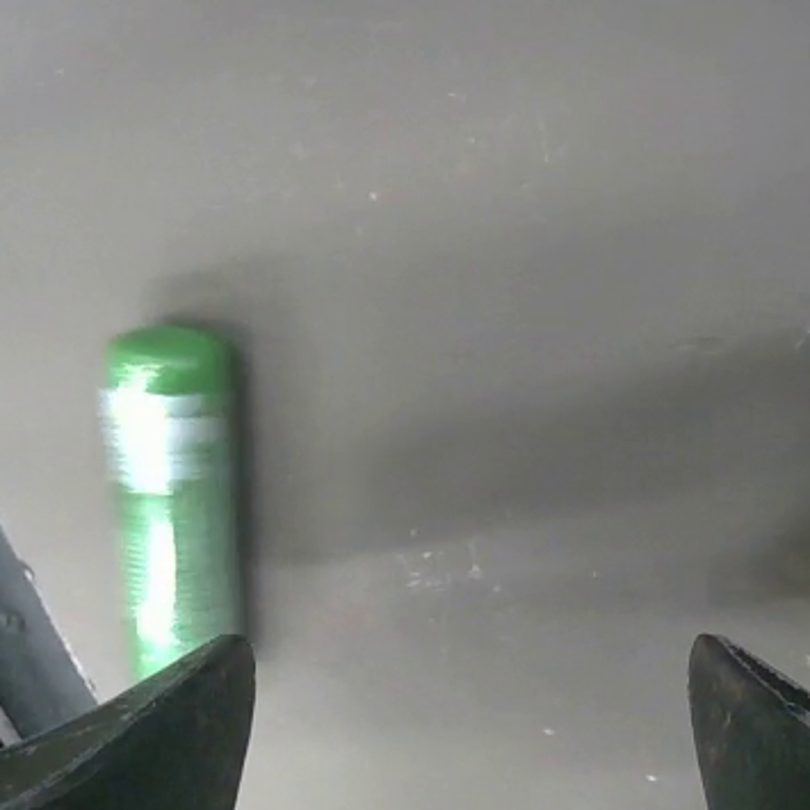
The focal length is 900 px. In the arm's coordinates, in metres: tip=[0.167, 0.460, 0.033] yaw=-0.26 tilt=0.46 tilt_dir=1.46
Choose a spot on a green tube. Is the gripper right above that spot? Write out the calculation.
Green tube: at (169, 373)
Going straight down, the gripper lands at: (478, 593)
Offset right in the image ≈ -0.049 m
Offset up in the image ≈ 0.043 m
Image right, in the arm's axes = (cos(yaw), sin(yaw)) = (cos(-0.26), sin(-0.26)) = (0.966, -0.257)
Image up, in the arm's axes = (-sin(yaw), cos(yaw)) = (0.257, 0.966)
Move = offset right * image right + offset up * image up = -0.049 * (0.966, -0.257) + 0.043 * (0.257, 0.966) = (-0.036, 0.054) m
Goal = tip + move = (0.167, 0.460) + (-0.036, 0.054) = (0.131, 0.514) m
Distance to move = sqrt((-0.036)^2 + 0.054^2) = 0.065 m
Lined up (within 0.02 m)? 0.065 >= 0.02, so no
